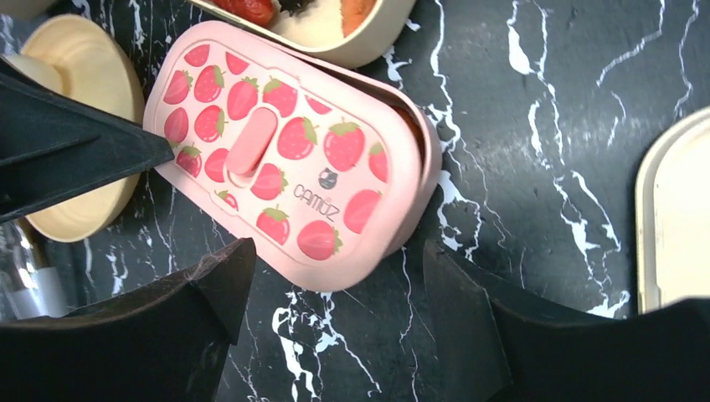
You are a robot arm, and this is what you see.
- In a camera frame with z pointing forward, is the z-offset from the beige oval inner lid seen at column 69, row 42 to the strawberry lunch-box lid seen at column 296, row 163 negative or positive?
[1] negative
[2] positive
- [1]
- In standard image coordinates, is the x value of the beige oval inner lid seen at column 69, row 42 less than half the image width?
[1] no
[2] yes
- [2]
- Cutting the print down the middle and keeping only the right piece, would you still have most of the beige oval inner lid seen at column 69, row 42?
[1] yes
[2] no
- [2]
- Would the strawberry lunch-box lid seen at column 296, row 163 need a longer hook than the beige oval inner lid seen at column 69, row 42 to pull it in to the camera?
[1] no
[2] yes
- [1]
